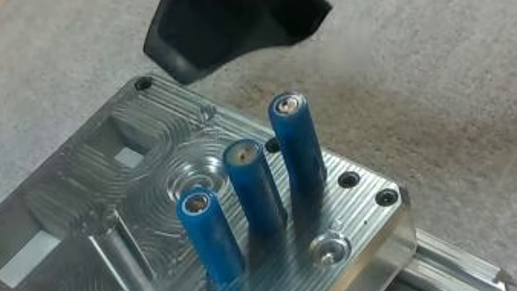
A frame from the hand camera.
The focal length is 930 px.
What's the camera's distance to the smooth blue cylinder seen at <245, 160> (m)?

0.396 metres

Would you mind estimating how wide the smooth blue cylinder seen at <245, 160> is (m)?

0.017 metres

